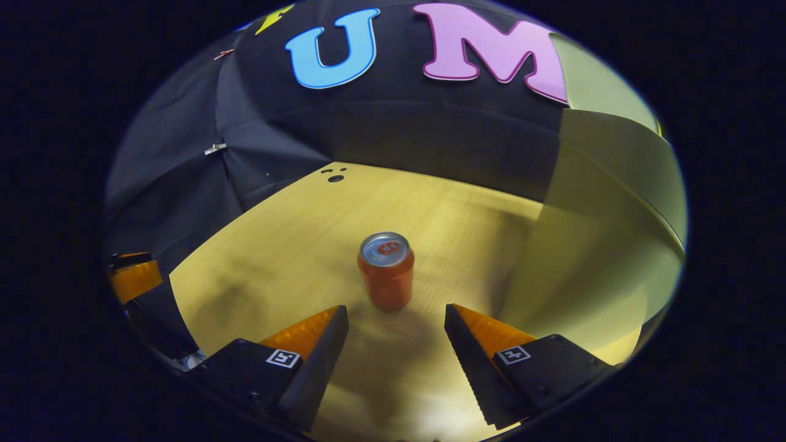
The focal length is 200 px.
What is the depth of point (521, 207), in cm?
42.9
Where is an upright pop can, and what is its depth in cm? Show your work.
Position in the image: (387, 270)
Edges: (361, 272), (412, 272)
Size in pixels = 412 − 361 = 51 px
True size ≈ 5.2 cm
Distance from the camera = focal length × true size / size in pixels = 200 × 5.2 / 51 = 20.4 cm
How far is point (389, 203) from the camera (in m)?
0.478
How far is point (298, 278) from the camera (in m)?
0.309
